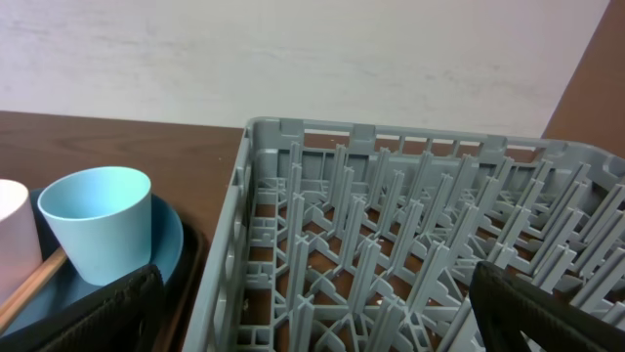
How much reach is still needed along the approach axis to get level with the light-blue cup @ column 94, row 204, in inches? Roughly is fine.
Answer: About 7 in, forward only.
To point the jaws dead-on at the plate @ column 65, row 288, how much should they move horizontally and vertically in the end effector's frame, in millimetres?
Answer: Aligning the claw with the plate @ column 65, row 288 in the end effector's frame takes 206 mm to the left and 126 mm down.
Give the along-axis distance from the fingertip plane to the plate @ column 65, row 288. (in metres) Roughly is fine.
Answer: 0.13 m or so.
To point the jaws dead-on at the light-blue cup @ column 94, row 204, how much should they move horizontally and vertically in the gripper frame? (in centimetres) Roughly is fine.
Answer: The gripper should go 19 cm to the left and 7 cm down.
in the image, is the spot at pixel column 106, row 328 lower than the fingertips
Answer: Yes.
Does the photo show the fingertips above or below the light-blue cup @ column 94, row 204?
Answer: In the photo, the fingertips are below the light-blue cup @ column 94, row 204.
